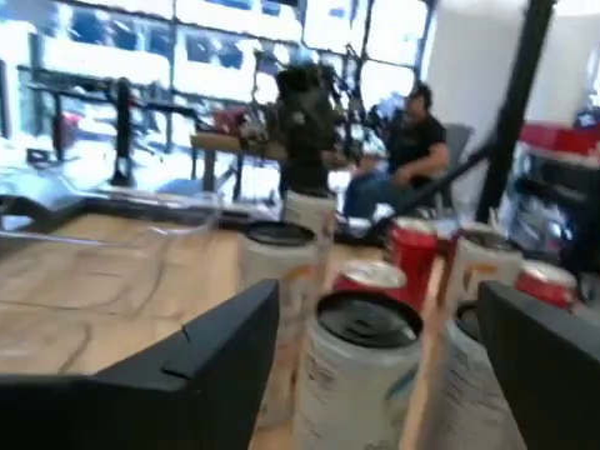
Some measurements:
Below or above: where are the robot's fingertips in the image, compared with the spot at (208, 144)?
below
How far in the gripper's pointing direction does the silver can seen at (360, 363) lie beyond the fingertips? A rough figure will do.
7 centimeters
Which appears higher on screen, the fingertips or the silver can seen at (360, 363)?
the fingertips
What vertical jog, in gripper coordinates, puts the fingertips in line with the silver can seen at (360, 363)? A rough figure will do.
down: 7 centimeters
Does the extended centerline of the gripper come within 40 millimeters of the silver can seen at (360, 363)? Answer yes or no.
no
